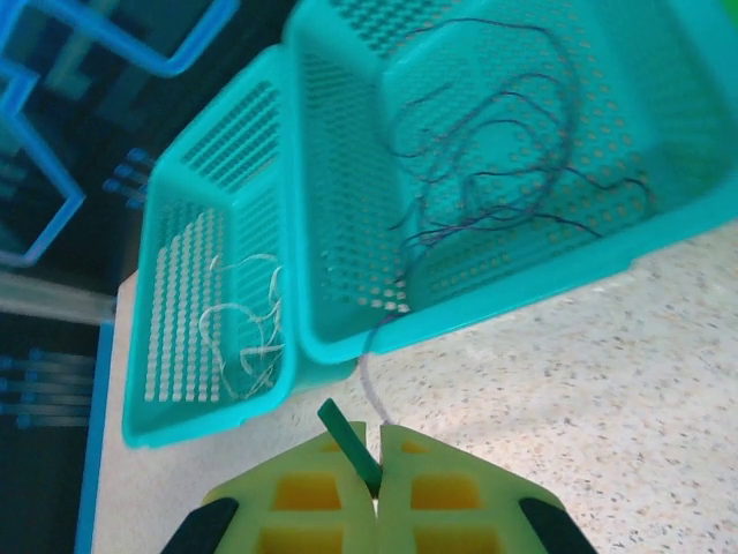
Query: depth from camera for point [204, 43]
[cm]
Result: 45.6cm
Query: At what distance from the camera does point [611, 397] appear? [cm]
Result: 26.6cm
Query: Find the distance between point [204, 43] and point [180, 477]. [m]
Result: 0.491m
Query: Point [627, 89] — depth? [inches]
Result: 11.6in
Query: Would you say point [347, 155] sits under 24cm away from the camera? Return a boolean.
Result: false
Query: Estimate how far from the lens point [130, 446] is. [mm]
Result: 420mm
